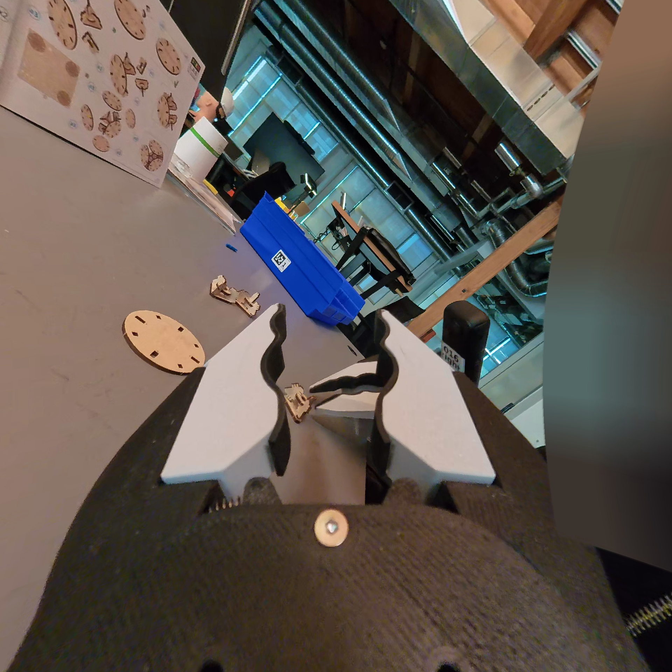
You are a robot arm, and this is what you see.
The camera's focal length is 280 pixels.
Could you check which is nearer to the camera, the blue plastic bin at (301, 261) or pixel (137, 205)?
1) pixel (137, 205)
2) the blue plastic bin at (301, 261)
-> 1) pixel (137, 205)
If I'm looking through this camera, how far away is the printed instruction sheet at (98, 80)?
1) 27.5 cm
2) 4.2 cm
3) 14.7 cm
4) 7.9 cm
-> 1) 27.5 cm
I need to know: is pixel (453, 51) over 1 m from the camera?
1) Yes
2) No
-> 1) Yes
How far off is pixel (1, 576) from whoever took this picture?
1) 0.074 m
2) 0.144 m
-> 1) 0.074 m
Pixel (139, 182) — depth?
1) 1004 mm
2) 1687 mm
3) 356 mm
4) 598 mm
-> 3) 356 mm
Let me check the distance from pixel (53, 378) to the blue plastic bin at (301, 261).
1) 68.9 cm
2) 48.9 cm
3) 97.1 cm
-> 2) 48.9 cm
